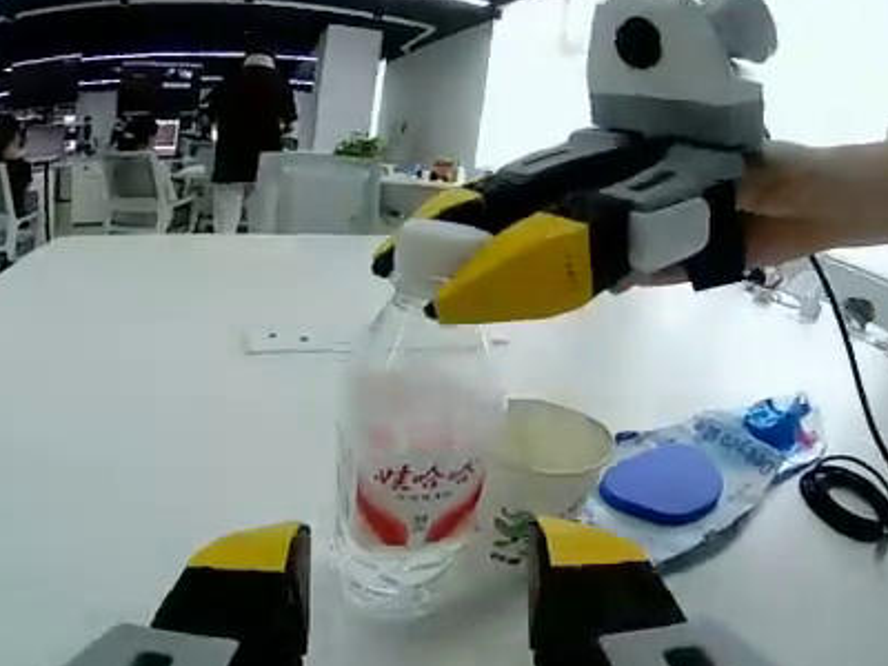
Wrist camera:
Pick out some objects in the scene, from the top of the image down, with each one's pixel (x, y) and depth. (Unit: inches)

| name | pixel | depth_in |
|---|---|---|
| green potted plant | [358, 145] | 143.9 |
| white office chair | [196, 187] | 109.9 |
| white office chair | [294, 192] | 63.0 |
| white office chair | [140, 196] | 91.5 |
| white power strip | [258, 340] | 18.1 |
| blue white plastic packet | [755, 447] | 11.8 |
| white paper cup | [549, 458] | 8.5 |
| blue round lid | [673, 485] | 10.8 |

